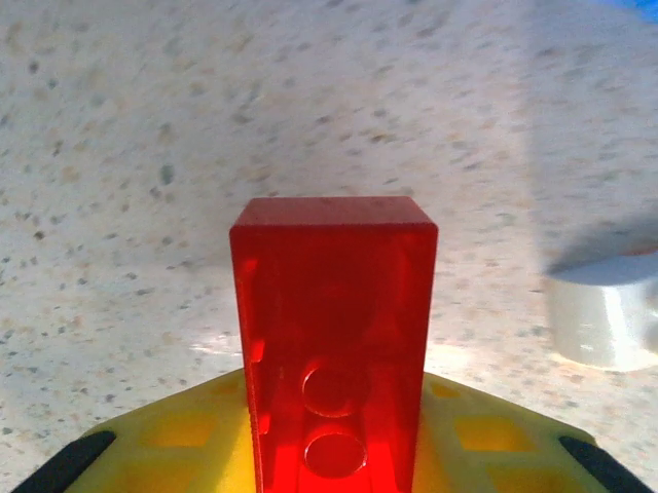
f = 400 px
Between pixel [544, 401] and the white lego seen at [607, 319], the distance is 0.046 meters.
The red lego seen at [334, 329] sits 0.067 meters from the camera.
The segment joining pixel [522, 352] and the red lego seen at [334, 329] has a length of 0.109 meters.
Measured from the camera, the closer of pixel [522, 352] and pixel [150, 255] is pixel [150, 255].
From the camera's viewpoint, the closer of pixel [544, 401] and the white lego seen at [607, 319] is the white lego seen at [607, 319].
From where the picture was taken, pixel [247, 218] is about 0.066 meters away.
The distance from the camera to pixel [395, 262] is 0.063 meters.
